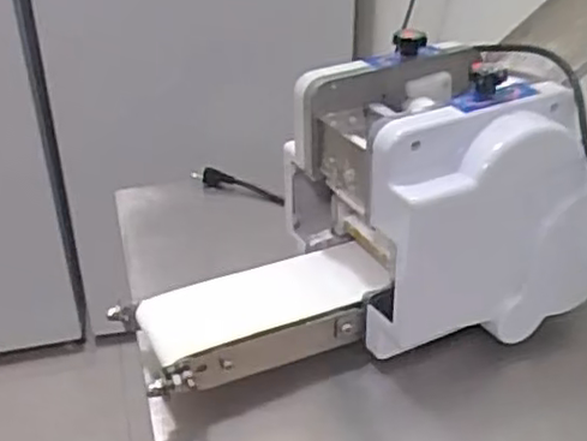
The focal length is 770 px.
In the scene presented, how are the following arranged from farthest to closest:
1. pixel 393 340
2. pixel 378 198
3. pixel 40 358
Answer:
pixel 40 358 → pixel 393 340 → pixel 378 198

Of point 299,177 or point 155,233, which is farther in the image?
point 155,233

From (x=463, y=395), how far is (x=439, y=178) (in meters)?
0.24

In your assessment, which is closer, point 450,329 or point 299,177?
point 450,329

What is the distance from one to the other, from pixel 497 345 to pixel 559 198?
17.9cm

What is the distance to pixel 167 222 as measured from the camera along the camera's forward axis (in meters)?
1.11

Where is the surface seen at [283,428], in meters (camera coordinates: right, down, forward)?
(-0.010, 0.211, 0.784)

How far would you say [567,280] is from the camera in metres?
0.84

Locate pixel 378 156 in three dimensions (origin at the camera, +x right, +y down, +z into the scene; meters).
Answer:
(0.082, -0.061, 0.746)

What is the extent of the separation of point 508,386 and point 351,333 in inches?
6.91

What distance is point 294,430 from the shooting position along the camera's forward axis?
0.78 metres

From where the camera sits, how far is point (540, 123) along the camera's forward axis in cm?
74.5

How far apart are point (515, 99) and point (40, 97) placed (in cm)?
136.5

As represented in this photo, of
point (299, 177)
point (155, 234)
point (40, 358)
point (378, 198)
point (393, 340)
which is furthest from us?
point (40, 358)

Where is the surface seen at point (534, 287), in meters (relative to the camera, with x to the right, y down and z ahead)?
(0.256, 0.071, 0.825)

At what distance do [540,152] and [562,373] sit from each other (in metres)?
0.25

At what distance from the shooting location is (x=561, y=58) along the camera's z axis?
86.5cm

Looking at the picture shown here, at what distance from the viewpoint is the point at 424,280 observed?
0.78 meters

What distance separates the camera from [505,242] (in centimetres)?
77.4

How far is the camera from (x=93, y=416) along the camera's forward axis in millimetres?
2022

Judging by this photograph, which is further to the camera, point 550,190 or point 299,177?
point 299,177

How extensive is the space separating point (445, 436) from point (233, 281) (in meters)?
0.27

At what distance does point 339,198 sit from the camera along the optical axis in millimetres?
871
